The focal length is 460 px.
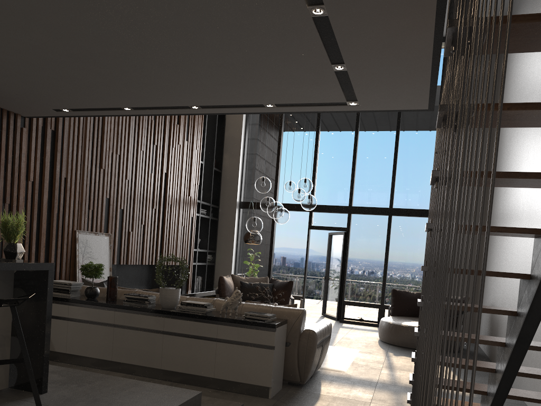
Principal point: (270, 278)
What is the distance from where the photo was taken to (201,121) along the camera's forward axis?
913cm

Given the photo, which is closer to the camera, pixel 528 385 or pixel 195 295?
pixel 528 385

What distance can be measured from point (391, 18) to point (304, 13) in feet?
1.56

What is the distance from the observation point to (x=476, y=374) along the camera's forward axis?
596 centimetres

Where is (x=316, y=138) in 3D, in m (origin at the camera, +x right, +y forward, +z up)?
(1.01, 10.19, 3.07)

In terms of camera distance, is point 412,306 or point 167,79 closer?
point 167,79

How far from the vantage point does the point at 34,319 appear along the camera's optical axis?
3.20m

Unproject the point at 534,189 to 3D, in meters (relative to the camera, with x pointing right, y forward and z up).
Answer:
(3.01, 5.28, 1.01)

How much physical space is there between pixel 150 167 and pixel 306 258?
4116mm

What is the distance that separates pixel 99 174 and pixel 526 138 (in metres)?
5.70

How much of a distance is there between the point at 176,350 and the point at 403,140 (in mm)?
7345

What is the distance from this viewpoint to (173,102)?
423cm

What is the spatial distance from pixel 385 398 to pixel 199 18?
364 cm

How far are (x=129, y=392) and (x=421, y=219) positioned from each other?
783 cm

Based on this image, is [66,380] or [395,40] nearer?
[395,40]

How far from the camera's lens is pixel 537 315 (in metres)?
2.44

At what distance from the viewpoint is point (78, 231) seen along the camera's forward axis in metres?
6.08

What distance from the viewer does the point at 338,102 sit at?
388 centimetres

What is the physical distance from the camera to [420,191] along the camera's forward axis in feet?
31.7

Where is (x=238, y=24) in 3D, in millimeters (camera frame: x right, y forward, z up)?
(-189, 2692, 1480)

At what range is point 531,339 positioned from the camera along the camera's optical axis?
259 centimetres

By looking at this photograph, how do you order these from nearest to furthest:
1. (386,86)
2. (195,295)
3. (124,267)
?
(386,86) < (124,267) < (195,295)

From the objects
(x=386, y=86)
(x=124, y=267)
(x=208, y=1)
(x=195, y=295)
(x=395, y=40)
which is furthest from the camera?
(x=195, y=295)
